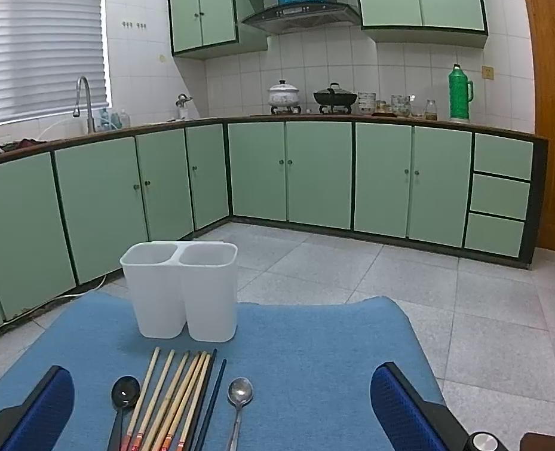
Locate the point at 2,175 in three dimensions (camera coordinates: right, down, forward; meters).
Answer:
(-1.095, -0.235, 1.177)

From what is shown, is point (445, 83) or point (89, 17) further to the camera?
point (445, 83)

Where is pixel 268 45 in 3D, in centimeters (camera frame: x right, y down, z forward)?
(-2.9, -147.9, 277.0)

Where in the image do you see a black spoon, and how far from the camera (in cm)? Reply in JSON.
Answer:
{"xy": [122, 408], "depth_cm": 33.4}

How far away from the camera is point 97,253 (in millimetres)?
1666

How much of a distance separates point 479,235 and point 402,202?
514 millimetres

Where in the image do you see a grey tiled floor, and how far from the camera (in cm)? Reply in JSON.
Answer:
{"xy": [522, 309], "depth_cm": 143.8}

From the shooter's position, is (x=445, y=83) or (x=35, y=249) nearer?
(x=35, y=249)

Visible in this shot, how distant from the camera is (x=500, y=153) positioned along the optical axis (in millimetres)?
1754

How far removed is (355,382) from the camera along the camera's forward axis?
1.277ft

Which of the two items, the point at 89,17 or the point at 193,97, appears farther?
the point at 193,97

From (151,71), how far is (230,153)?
907 millimetres

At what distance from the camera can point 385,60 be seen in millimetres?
2406

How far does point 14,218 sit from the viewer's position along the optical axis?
1248 mm

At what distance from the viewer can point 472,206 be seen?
1.92m

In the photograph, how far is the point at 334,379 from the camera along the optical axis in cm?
39.7

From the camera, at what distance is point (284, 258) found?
205.6cm

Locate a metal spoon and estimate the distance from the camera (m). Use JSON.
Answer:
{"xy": [236, 429], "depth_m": 0.318}

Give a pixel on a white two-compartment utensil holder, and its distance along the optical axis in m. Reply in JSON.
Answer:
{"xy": [181, 288], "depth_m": 0.445}

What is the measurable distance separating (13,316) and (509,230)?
2594 millimetres

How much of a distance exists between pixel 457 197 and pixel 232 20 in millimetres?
1918
